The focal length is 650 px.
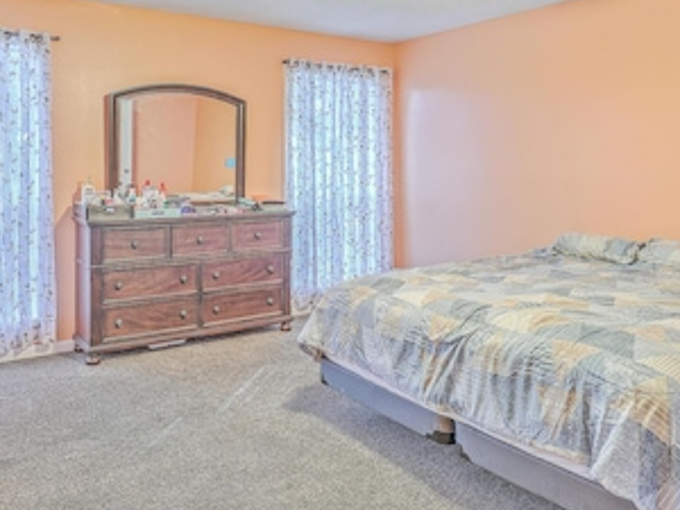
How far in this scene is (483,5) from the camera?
185 inches

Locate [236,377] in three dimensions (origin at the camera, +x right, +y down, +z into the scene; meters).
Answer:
(-0.63, 0.73, 4.20)

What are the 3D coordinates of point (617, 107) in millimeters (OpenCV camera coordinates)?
(1899, -1018, 4331)

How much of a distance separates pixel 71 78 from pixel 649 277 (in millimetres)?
4024

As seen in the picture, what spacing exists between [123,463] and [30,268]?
2062mm

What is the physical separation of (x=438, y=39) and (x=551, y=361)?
4020mm

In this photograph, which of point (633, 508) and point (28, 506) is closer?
point (633, 508)

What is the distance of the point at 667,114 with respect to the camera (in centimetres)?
406

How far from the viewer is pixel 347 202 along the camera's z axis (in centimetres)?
599

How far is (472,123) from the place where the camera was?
546cm

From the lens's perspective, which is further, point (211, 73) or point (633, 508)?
point (211, 73)

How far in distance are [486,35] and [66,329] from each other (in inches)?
156

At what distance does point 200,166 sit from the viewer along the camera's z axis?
523cm

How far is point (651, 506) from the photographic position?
2077mm

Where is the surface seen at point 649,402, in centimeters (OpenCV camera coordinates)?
(98, 45, 212)

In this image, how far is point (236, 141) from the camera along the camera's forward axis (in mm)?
5397

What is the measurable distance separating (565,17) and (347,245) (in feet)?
8.89

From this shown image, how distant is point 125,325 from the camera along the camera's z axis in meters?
4.59

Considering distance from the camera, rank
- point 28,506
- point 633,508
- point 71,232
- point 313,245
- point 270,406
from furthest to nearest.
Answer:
point 313,245 > point 71,232 > point 270,406 > point 28,506 > point 633,508

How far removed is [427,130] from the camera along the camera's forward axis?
5.93 metres

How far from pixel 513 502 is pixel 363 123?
3.96 metres

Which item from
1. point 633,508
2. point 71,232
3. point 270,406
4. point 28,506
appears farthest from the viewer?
point 71,232

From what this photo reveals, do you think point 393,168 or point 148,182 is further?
point 393,168
